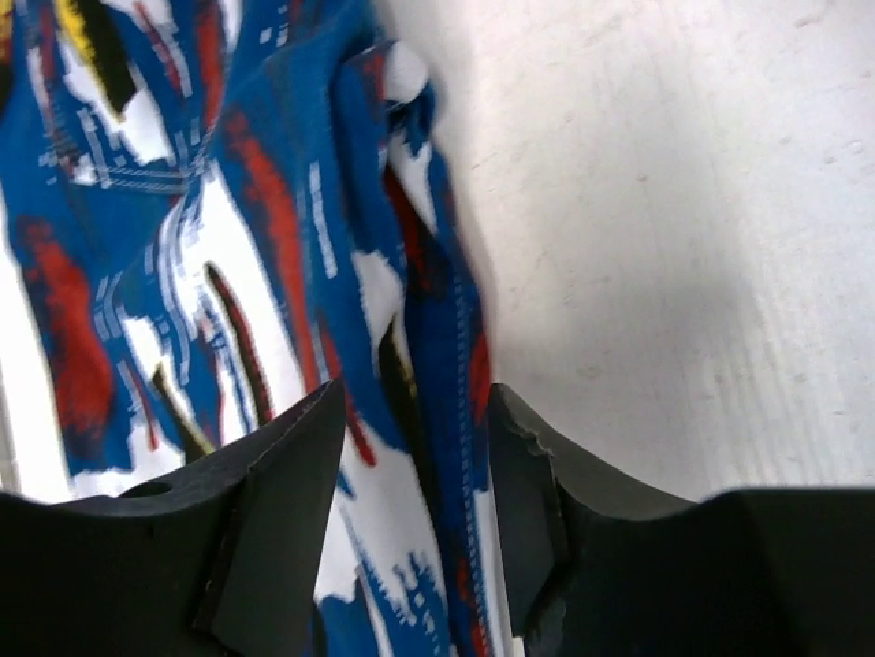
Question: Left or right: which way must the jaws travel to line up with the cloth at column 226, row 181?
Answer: left

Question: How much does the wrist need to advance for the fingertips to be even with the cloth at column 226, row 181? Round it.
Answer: about 9cm

